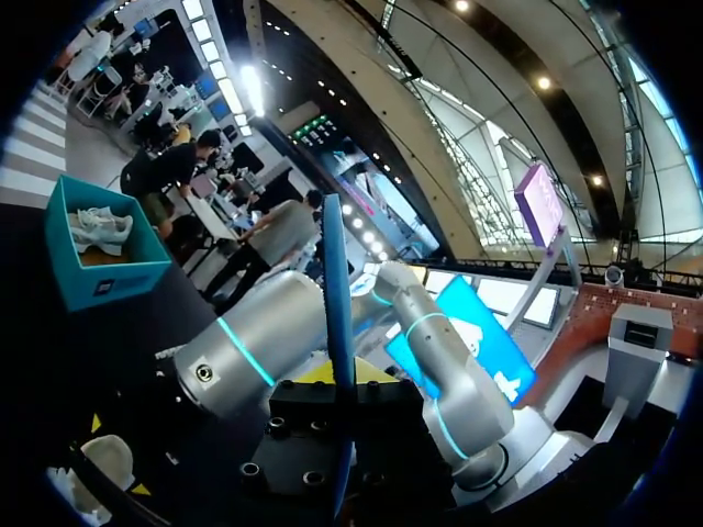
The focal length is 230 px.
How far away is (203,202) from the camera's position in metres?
1.950

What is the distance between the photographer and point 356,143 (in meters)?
6.063

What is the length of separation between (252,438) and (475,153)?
611.9 cm

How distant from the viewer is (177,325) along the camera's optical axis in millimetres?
578

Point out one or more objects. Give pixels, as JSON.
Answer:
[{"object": "insole", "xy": [337, 318]}]

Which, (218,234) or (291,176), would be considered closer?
(218,234)

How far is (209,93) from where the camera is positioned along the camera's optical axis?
385.0 cm

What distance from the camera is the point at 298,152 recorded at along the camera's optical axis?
5.887m

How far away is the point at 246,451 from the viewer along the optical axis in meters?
0.423

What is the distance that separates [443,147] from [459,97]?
1.605 m

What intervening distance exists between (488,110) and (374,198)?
155.66 inches

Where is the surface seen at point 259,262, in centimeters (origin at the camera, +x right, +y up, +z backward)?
(-88.8, 5.9, -218.7)

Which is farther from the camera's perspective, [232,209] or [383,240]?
[383,240]

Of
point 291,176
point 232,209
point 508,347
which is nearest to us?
point 508,347

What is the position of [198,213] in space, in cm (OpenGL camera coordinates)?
(-129.5, 47.5, -165.0)

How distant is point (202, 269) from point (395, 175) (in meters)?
5.475

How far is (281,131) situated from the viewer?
561.9 centimetres

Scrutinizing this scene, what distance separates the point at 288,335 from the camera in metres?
0.221
